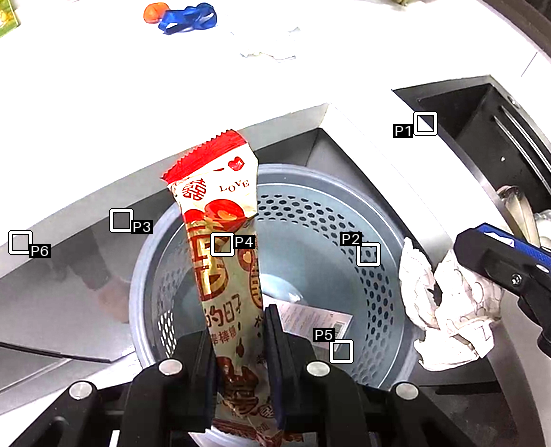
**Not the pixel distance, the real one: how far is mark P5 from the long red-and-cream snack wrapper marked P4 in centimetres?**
Straight-line distance, mark P5 to the long red-and-cream snack wrapper marked P4: 30.5 centimetres.

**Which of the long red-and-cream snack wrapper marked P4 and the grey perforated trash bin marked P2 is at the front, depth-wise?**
In the depth comparison of the long red-and-cream snack wrapper marked P4 and the grey perforated trash bin marked P2, the closer one is the long red-and-cream snack wrapper.

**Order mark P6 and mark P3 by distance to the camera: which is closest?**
Of mark P6 and mark P3, nearest the camera position is mark P6.

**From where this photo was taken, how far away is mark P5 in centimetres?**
In camera coordinates, mark P5 has a depth of 33.6 centimetres.

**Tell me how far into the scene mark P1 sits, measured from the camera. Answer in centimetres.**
Looking through the camera, mark P1 is about 27.5 centimetres away.

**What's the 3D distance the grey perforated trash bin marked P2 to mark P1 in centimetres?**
The segment joining the grey perforated trash bin marked P2 and mark P1 has a length of 15.9 centimetres.

